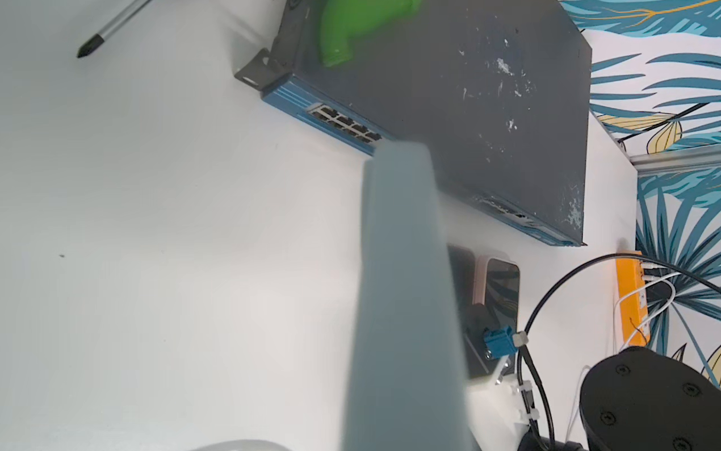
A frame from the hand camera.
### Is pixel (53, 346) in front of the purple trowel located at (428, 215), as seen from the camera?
This image doesn't seem to have a purple trowel in it.

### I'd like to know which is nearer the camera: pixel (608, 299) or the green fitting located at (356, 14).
The green fitting located at (356, 14)

